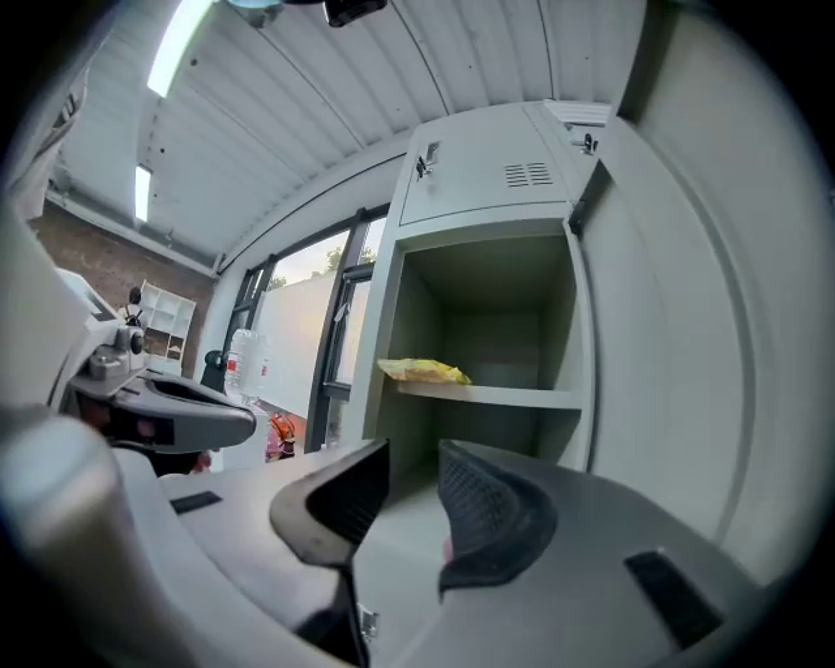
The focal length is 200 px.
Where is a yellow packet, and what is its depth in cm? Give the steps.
Location: (424, 371)
Edge pixels: (379, 368), (463, 373)
Size in pixels = √((463 − 379)² + (373 − 368)²) = 84 px
True size ≈ 10.5 cm
Distance = focal length × true size / size in pixels = 200 × 10.5 / 84 = 25.0 cm
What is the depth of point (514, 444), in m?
0.479
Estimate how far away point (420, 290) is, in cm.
41.3
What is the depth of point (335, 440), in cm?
125.9
